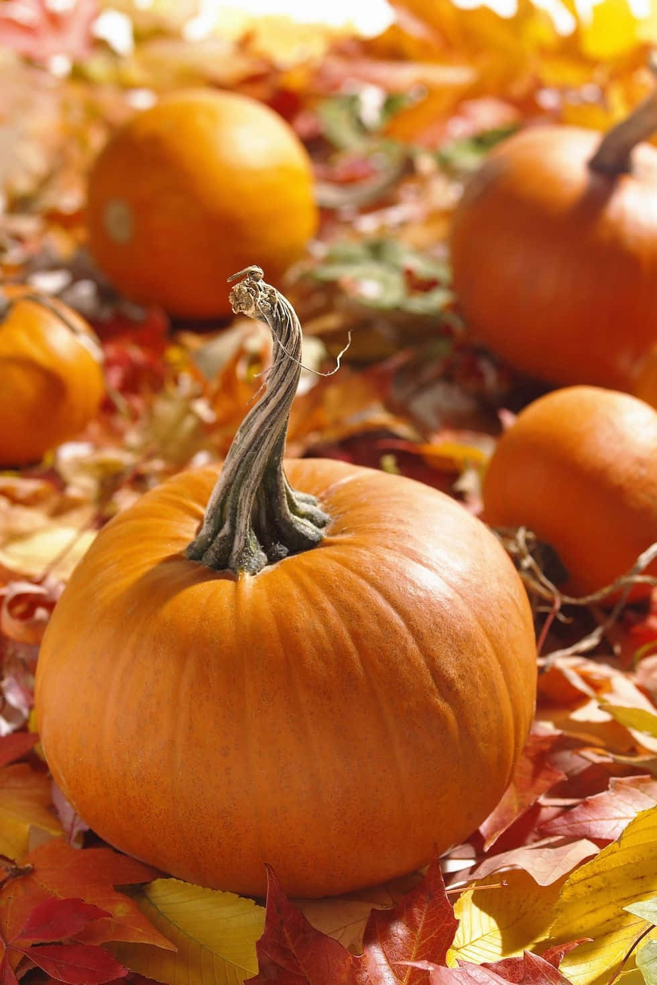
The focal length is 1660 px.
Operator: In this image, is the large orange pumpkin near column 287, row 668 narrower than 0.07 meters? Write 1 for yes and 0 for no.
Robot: 0
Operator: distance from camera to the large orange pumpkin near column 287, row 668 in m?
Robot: approx. 0.525 meters
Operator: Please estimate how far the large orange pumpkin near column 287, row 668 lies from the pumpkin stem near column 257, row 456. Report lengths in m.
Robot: approx. 0.069 meters
